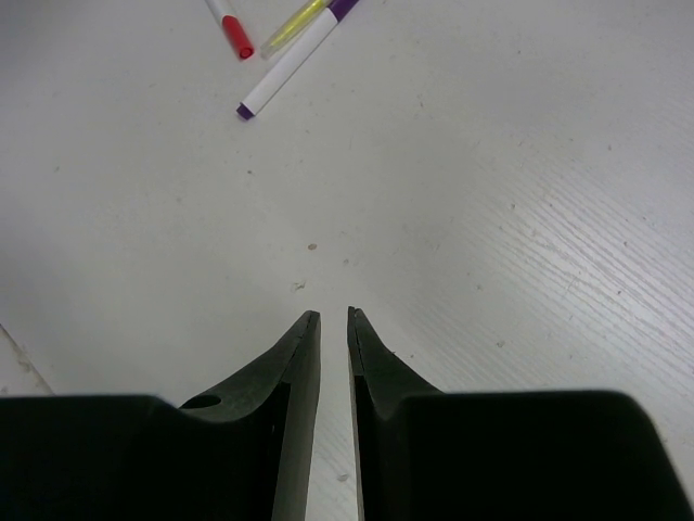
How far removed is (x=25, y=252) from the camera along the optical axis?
1.085ft

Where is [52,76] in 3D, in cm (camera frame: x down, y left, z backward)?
(-15.2, 24.1, -34.4)

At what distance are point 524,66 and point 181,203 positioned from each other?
24.5cm

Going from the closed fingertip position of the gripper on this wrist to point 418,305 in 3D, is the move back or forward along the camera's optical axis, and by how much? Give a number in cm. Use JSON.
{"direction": "forward", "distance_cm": 11.2}

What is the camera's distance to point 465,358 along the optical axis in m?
0.252

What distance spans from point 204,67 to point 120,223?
0.426 ft

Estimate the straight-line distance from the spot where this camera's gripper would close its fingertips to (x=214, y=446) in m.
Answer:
0.103

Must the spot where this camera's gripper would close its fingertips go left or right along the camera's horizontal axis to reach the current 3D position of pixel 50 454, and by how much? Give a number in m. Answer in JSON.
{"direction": "left", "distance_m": 0.017}

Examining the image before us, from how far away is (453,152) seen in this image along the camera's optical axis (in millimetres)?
267

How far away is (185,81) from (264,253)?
0.146 meters

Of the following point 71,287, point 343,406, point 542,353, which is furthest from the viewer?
point 71,287

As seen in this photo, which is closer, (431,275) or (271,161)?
(431,275)

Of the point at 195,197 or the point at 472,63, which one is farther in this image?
the point at 195,197

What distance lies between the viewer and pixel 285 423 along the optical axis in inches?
2.95

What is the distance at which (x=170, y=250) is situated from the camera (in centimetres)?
30.3

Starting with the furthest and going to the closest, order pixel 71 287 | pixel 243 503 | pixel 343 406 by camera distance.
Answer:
pixel 71 287 > pixel 343 406 > pixel 243 503

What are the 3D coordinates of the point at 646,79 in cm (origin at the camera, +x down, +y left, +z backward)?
(-10.7, -17.3, -24.7)

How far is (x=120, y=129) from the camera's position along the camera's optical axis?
323 mm

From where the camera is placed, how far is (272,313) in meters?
0.281

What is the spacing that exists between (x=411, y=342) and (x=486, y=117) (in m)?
0.146

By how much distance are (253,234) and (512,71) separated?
19.6 cm

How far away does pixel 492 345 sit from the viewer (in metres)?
0.250

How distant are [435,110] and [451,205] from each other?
0.208 feet

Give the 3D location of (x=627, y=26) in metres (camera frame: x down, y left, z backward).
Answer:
(-0.141, -0.166, -0.252)

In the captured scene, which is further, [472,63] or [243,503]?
[472,63]

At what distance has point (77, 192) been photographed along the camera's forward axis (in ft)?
1.069

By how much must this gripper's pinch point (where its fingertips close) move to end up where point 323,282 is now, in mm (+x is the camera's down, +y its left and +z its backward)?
(-7, 11, -127)
